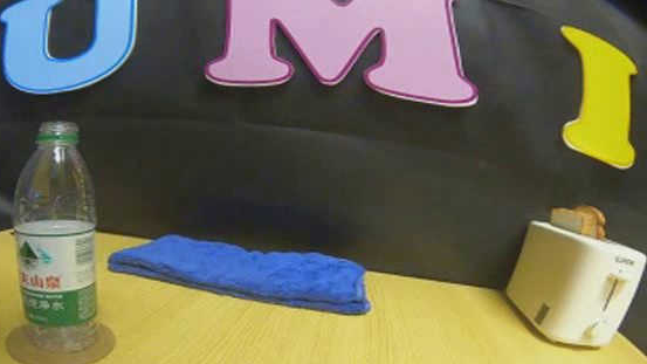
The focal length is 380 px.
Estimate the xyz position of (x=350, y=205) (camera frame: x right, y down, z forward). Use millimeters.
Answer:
(42, 39, 580)

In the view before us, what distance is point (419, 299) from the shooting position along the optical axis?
0.512 m

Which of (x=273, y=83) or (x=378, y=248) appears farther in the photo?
(x=378, y=248)

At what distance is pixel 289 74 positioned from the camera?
1.762 feet

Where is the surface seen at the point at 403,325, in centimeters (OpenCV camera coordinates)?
(10.5, 18.4, 41.3)

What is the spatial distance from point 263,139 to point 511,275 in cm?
48.9

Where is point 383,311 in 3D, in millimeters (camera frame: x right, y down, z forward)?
(84, 179, 448)

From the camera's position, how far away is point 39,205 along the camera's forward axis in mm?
202

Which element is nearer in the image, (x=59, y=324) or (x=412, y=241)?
(x=59, y=324)

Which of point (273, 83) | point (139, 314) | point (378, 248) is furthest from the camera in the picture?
point (378, 248)

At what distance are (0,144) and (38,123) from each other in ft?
0.443

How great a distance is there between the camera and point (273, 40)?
0.534 meters

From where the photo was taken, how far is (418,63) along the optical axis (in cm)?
52.3

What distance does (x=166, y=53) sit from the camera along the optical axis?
21.50 inches

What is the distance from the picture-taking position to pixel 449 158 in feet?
1.812

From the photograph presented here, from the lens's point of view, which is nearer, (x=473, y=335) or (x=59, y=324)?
(x=59, y=324)

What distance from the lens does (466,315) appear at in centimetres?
47.6

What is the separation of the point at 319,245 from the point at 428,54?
0.385m

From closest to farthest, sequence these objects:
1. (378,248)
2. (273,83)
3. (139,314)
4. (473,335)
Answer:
(139,314) < (473,335) < (273,83) < (378,248)

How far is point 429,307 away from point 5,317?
53.1cm

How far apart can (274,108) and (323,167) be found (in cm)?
12.4

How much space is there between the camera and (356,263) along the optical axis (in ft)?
1.906

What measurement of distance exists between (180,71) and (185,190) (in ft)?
0.741
